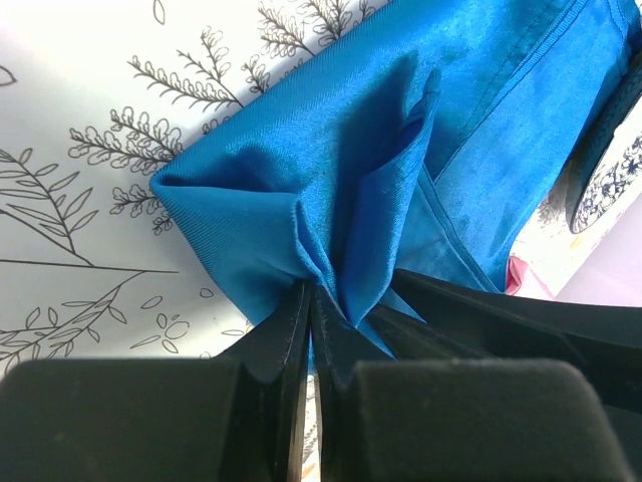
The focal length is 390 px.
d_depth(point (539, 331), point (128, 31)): 8.2 cm
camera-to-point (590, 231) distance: 58.0 cm
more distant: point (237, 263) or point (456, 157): point (456, 157)
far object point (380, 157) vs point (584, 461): point (380, 157)
